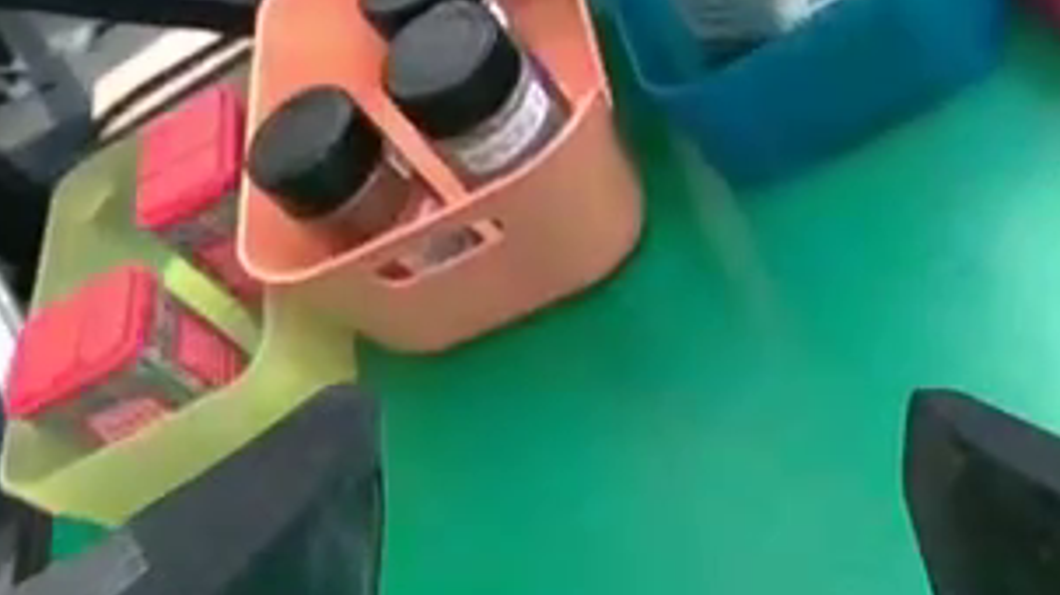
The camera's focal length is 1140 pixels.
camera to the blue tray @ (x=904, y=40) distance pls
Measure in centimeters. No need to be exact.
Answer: Close to 38 centimeters.
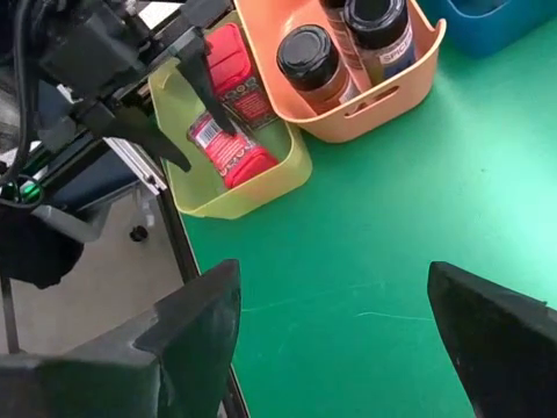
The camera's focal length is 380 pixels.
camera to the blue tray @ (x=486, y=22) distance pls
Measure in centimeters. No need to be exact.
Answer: Close to 29 centimeters.
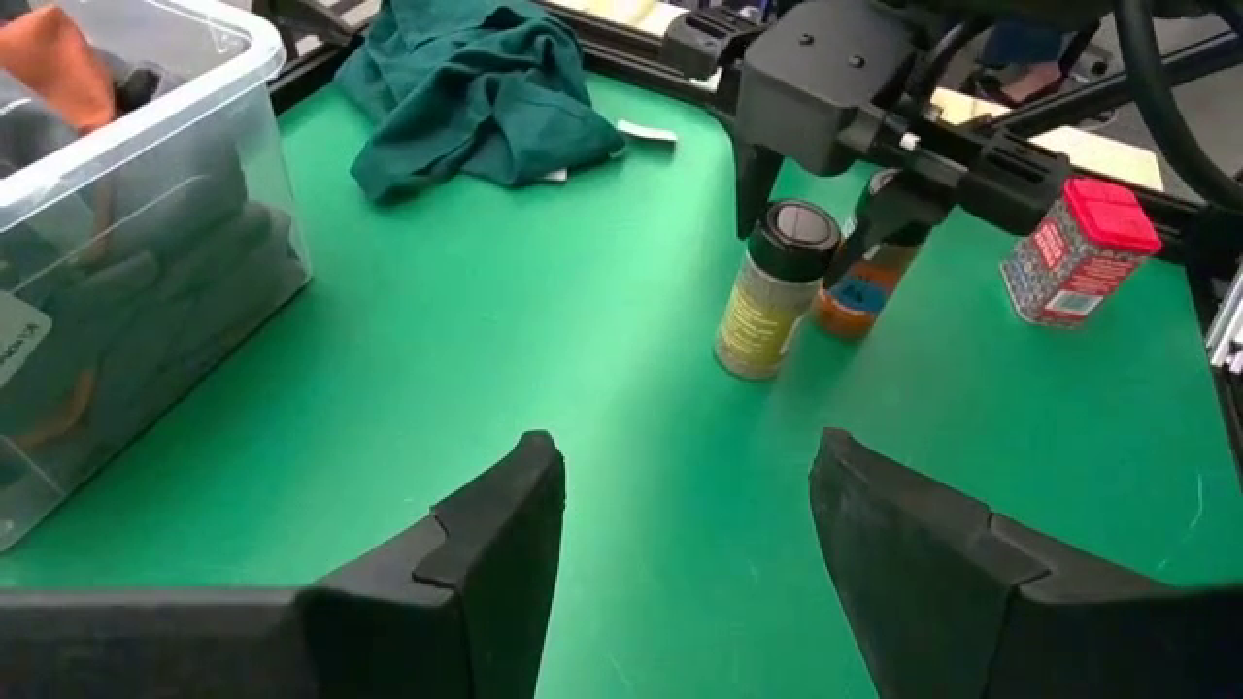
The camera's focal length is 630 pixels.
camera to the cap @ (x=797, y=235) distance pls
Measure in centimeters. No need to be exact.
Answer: Close to 31 centimeters.
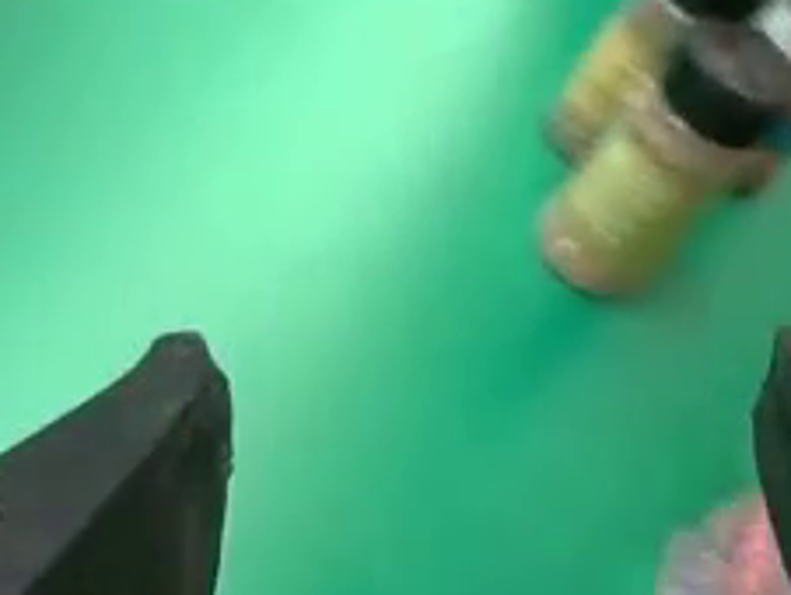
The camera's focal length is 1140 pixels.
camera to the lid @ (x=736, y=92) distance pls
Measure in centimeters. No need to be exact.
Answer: Close to 36 centimeters.
